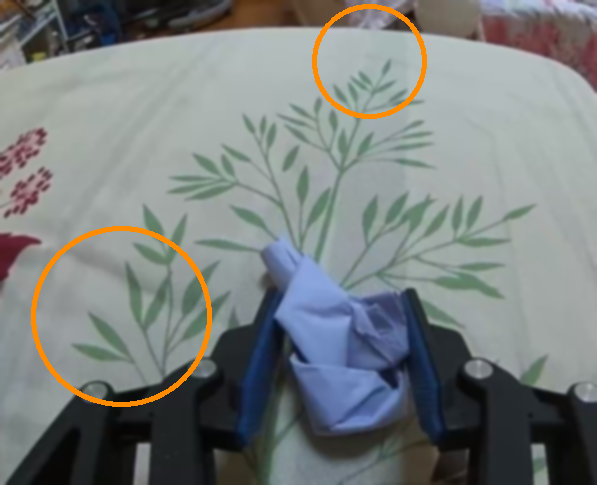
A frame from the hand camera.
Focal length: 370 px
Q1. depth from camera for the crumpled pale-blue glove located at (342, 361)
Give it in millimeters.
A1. about 102 millimeters

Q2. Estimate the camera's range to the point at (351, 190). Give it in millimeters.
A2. about 168 millimeters

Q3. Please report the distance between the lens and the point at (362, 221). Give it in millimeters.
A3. about 156 millimeters

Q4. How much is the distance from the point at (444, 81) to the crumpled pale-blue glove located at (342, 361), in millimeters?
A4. about 204 millimeters

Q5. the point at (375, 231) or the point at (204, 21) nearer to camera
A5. the point at (375, 231)

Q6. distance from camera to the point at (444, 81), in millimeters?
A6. about 220 millimeters

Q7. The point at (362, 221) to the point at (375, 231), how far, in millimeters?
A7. about 8 millimeters

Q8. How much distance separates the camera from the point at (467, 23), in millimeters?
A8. about 393 millimeters

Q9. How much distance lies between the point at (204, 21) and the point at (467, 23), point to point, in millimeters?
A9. about 1990 millimeters

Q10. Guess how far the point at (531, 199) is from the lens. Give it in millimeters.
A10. about 155 millimeters

